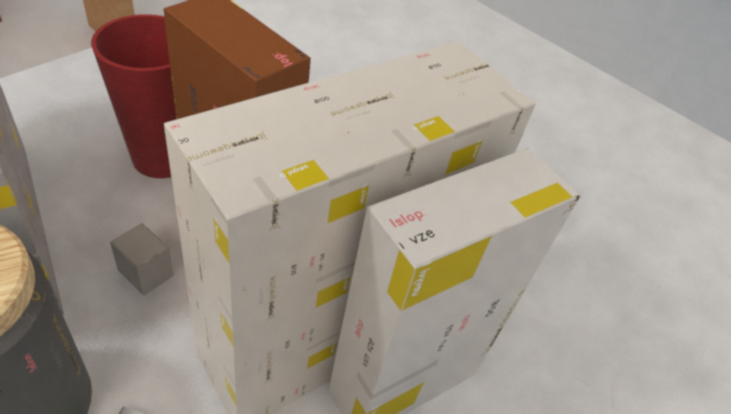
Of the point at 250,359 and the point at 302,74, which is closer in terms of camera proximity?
the point at 250,359

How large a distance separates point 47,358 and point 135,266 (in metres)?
0.107

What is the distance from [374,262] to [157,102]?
9.46 inches

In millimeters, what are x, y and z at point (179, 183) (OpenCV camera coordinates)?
(-80, -10, 255)

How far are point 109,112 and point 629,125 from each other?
51.7 centimetres

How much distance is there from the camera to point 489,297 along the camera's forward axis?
0.997ft

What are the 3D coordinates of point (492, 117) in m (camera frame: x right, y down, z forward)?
(0.059, -0.041, 0.273)

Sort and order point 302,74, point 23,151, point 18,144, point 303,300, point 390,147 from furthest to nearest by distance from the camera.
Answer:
point 23,151 > point 18,144 > point 302,74 > point 303,300 > point 390,147

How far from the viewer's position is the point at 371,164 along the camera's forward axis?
0.791ft

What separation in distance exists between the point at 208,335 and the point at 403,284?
137 millimetres

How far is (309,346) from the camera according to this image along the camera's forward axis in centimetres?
32.8

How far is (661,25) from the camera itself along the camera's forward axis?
7.482 ft

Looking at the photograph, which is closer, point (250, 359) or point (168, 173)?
point (250, 359)

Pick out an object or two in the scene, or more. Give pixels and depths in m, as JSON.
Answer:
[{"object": "block", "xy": [142, 259], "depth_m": 0.388}]

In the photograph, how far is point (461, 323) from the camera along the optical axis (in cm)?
30.9

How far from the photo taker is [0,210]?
0.309 metres

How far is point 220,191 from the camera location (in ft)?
0.721

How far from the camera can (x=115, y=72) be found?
398mm
